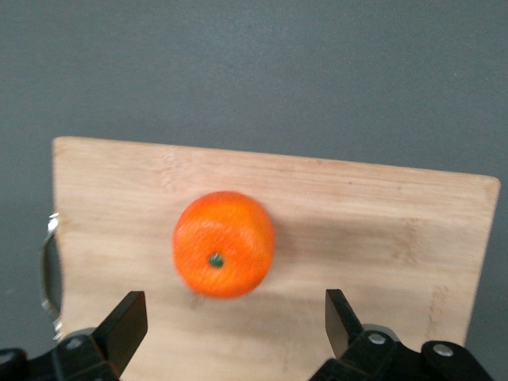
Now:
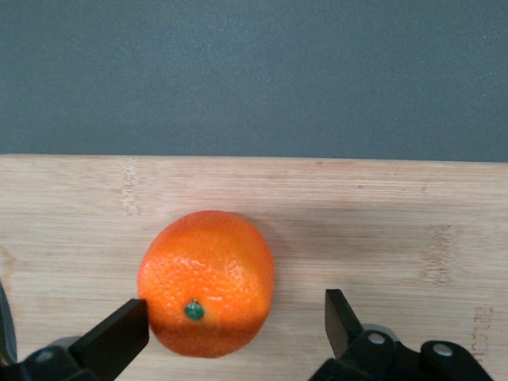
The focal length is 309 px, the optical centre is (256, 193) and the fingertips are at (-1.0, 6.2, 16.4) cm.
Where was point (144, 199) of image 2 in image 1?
[179, 180]
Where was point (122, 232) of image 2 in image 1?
[158, 205]
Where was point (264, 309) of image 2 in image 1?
[267, 263]
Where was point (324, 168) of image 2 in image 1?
[323, 166]
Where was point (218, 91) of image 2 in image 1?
[244, 99]
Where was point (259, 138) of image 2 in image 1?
[274, 139]
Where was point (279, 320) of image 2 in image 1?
[277, 284]
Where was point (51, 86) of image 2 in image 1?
[109, 84]
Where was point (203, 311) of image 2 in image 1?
[222, 261]
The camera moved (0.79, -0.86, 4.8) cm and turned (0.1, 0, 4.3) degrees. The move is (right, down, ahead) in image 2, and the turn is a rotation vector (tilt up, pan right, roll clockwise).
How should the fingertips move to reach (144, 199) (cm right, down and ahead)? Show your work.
In image 1: (179, 180)
Lens distortion: small
Corrected for the turn = (179, 180) rotated by (-0.1, 0, -4.3) degrees = (178, 186)
Parallax in x = 178 − 144 = 34 px
Pixels from centre = 178 − 256 = -78 px
Depth = (focal length × move right − pixels from centre × move ahead) ÷ parallax = (309 × 0.79 − (-78) × 4.8) ÷ 34 = (244.11 − (-374.4)) ÷ 34 = 618.51 ÷ 34 = 18.2 cm
Right of the camera = (x − centre x) × depth ÷ focal length = (144 − 256) × 18.2 ÷ 309 = -6.6 cm
Down from the camera = (y − centre y) × depth ÷ focal length = (199 − 193) × 18.2 ÷ 309 = 0.4 cm
From the fingertips = (right, down, depth) − fingertips = (-6.6, 0.4, 18.2) − (-1.0, 6.2, 16.4) = (-5.6, -5.8, 1.8) cm
Would the fingertips close on that exact spot? no
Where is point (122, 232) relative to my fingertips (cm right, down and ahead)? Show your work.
In image 1: (158, 205)
Lens distortion: small
Corrected for the turn = (158, 205) rotated by (-0.1, 0, -4.3) degrees = (159, 213)
Parallax in x = 159 − 122 = 37 px
Pixels from centre = 159 − 256 = -97 px
Depth = (focal length × move right − pixels from centre × move ahead) ÷ parallax = (309 × 0.79 − (-97) × 4.8) ÷ 37 = (244.11 − (-465.6)) ÷ 37 = 709.71 ÷ 37 = 19.2 cm
Right of the camera = (x − centre x) × depth ÷ focal length = (122 − 256) × 19.2 ÷ 309 = -8.3 cm
Down from the camera = (y − centre y) × depth ÷ focal length = (232 − 193) × 19.2 ÷ 309 = 2.4 cm
From the fingertips = (right, down, depth) − fingertips = (-8.3, 2.4, 19.2) − (-1.0, 6.2, 16.4) = (-7.3, -3.8, 2.8) cm
Would the fingertips close on that exact spot? no
